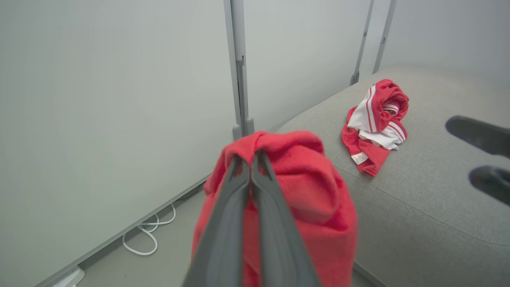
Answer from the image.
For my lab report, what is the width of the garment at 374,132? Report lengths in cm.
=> ~12.6 cm.
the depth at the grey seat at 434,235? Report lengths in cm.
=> ~31.9 cm.
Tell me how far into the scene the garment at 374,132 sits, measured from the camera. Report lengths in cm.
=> ~45.8 cm.
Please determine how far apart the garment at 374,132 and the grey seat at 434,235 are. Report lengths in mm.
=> ~230 mm.
